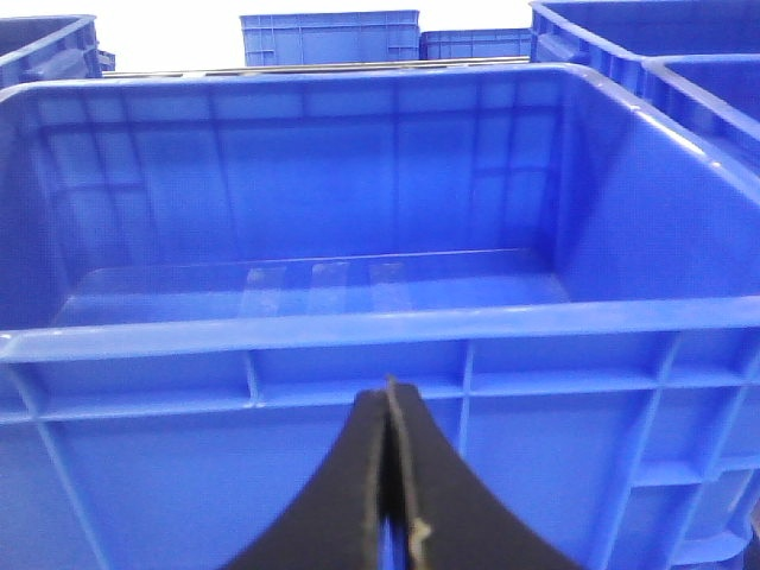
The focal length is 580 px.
- How far away along the pointing direction is the blue box at pixel (230, 249) from the gripper fingertips?
A: 257mm
B: 179mm
C: 369mm
D: 124mm
- C: 369mm
- Should the jaws be shifted right to match up with the blue box at pixel (230, 249)?
A: Yes
B: No
- B: No
